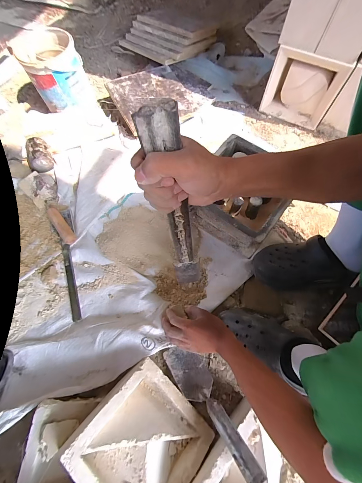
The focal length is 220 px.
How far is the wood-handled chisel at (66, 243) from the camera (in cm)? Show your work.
Edge pixels: (53, 205), (81, 319)
Actual size ~ 31.7 cm
Apparent size = sqrt((81 - 53)**2 + (319 - 205)**2) = 117 px
Depth = focal length * actual size / apparent size = 220 * 31.7 / 117 = 59.6 cm
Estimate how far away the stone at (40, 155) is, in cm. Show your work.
Edge pixels: (38, 137), (38, 173)
Actual size ~ 11.3 cm
Apparent size = 173 - 137 = 36 px
Depth = focal length * actual size / apparent size = 220 * 11.3 / 36 = 69.1 cm
